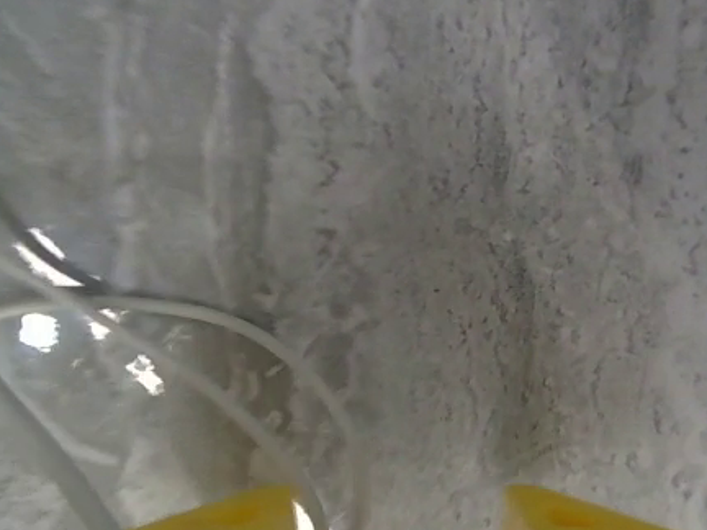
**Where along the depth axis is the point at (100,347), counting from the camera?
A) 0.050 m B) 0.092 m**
B)

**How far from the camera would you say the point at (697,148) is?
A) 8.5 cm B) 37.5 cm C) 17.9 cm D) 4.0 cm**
A)

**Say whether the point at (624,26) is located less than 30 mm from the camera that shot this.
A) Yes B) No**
B)

